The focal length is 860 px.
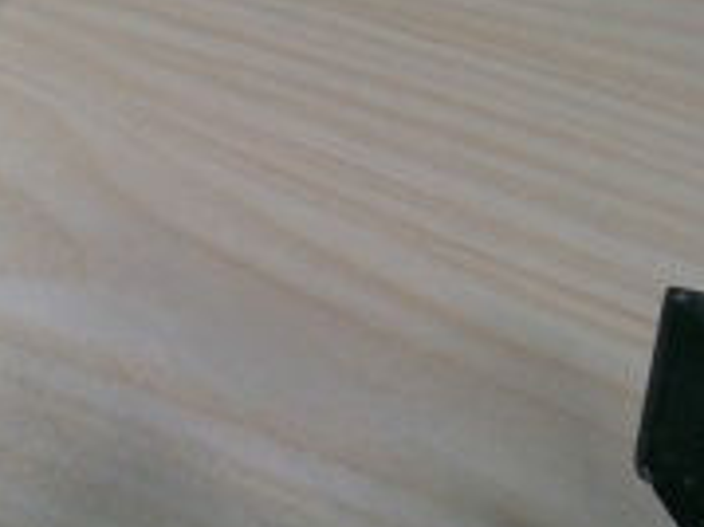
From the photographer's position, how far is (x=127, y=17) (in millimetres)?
167

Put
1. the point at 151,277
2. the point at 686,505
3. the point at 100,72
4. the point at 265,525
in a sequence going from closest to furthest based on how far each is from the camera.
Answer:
the point at 686,505 < the point at 265,525 < the point at 151,277 < the point at 100,72

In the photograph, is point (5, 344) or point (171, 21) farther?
point (171, 21)

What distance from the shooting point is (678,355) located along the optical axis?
0.089 meters

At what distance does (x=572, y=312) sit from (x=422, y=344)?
2.6 centimetres

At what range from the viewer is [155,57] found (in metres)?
0.162

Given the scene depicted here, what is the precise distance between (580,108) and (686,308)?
0.296 feet

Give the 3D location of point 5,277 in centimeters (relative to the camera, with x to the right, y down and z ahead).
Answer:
(-5.4, 0.2, 12.7)

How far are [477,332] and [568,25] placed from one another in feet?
0.270

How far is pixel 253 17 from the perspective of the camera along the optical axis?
0.173 meters

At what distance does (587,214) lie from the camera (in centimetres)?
15.4

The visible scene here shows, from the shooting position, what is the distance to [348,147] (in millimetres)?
155

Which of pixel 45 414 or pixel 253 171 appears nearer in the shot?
pixel 45 414

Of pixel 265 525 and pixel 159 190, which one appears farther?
pixel 159 190

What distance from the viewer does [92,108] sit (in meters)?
0.151

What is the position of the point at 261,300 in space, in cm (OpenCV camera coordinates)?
(-1.4, 0.6, 13.3)

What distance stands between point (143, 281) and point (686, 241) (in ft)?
0.300

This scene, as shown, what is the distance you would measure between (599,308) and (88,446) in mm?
82

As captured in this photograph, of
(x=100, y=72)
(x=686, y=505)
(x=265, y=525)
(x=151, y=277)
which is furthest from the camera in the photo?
(x=100, y=72)

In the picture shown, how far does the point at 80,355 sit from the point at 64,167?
0.038 m

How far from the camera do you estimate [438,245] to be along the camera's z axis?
145 mm

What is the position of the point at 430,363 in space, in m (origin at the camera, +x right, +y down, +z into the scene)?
(0.011, 0.015, 0.131)

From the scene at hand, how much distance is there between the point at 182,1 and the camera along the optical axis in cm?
17.3
